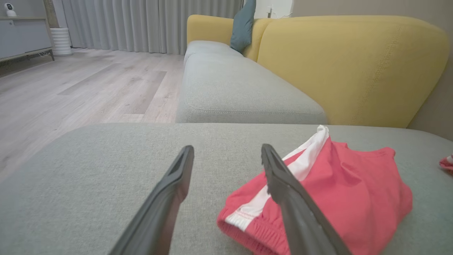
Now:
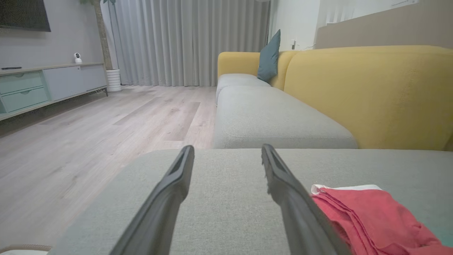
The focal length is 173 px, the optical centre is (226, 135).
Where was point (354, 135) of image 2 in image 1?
[324, 110]
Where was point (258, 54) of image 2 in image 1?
[232, 20]
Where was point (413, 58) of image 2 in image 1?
[394, 28]
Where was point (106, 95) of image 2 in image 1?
[52, 59]
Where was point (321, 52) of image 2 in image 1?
[297, 20]
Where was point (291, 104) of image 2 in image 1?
[263, 76]
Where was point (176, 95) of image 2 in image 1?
[139, 63]
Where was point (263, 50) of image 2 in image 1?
[237, 16]
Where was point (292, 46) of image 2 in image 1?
[268, 15]
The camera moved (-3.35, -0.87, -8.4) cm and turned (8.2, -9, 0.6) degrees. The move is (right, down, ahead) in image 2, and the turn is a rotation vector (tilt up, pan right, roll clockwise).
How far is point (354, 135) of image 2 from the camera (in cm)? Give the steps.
Match in image 1: (324, 110)
Lens distortion: small
Without the rotation = (324, 110) rotated by (-8.2, 9, -0.6) degrees = (362, 132)
Parallax in x = 362 − 354 = 8 px, too small to triangulate
Depth ≈ 73.3 cm
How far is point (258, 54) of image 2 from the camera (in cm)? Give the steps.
Match in image 1: (232, 20)
Lens distortion: small
Without the rotation = (232, 20) rotated by (-8.2, 9, -0.6) degrees = (257, 51)
Parallax in y = 51 − 54 = -3 px, too small to triangulate
Depth ≈ 268.9 cm
